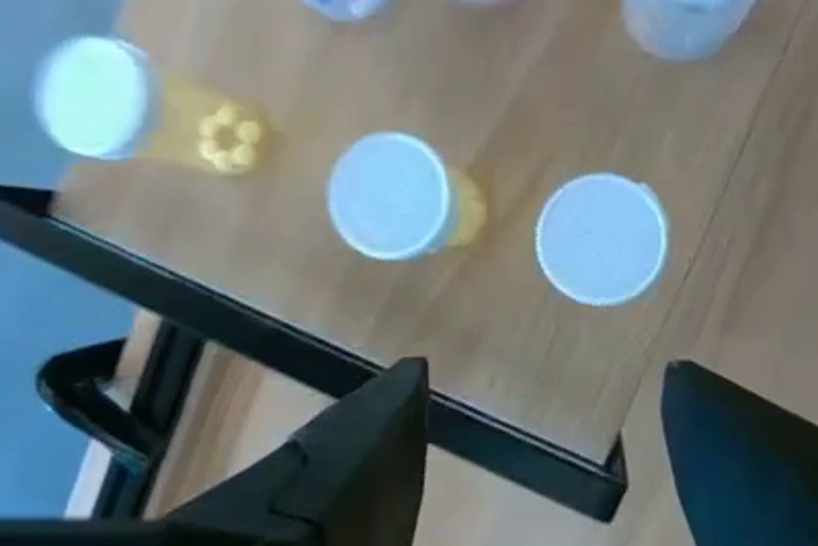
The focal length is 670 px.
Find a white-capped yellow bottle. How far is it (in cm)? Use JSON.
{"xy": [121, 109], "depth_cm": 14.8}
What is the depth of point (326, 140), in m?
0.20
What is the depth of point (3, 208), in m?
0.18
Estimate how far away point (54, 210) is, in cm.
21.8
